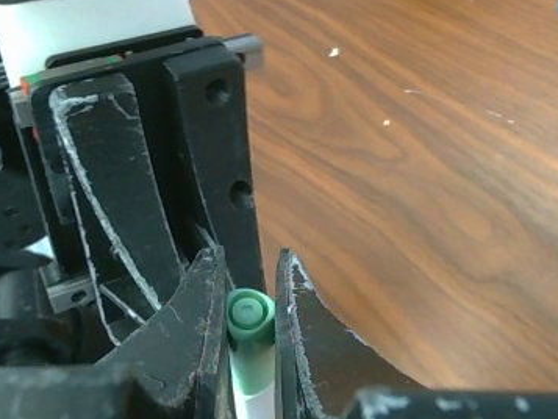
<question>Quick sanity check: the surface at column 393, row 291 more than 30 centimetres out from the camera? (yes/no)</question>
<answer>Yes.</answer>
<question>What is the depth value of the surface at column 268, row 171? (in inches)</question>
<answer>About 19 inches.</answer>
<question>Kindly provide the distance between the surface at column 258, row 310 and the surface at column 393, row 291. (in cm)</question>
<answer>About 26 centimetres.</answer>
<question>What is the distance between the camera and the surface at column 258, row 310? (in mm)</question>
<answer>About 136 millimetres.</answer>
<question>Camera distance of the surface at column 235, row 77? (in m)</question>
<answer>About 0.18 metres.</answer>
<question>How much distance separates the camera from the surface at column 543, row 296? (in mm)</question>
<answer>About 335 millimetres.</answer>
